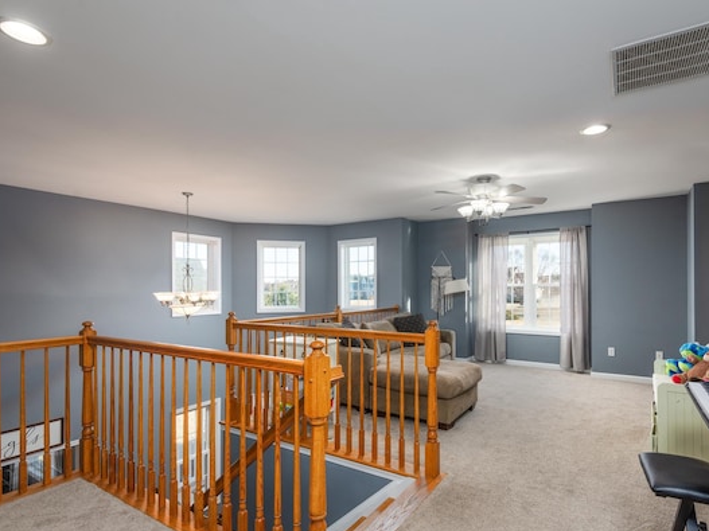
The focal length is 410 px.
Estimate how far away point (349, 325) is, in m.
4.678
